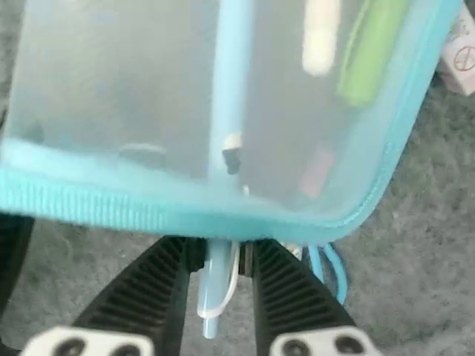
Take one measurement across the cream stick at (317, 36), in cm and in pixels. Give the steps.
True size ≈ 1.4 cm
Opposite edges: (303, 36), (336, 38)
Size in the image = √((336 − 303)² + (38 − 36)²) = 33 px
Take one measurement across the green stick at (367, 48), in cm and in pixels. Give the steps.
True size ≈ 1.9 cm
Opposite edges: (349, 42), (391, 57)
Size in the image = √((391 − 349)² + (57 − 42)²) = 45 px
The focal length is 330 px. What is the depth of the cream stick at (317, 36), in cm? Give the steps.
Depth = focal length × true size / size in the image = 330 × 1.4 / 33 = 14.0 cm
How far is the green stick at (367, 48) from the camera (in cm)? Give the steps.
Depth = focal length × true size / size in the image = 330 × 1.9 / 45 = 13.9 cm
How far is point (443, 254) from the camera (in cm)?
20.7
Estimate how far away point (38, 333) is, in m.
0.243
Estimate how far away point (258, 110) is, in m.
0.158
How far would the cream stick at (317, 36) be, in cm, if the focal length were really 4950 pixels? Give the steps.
Depth = focal length × true size / size in the image = 4950 × 1.4 / 33 = 210.0 cm
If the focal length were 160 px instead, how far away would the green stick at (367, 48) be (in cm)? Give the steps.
Depth = focal length × true size / size in the image = 160 × 1.9 / 45 = 6.8 cm
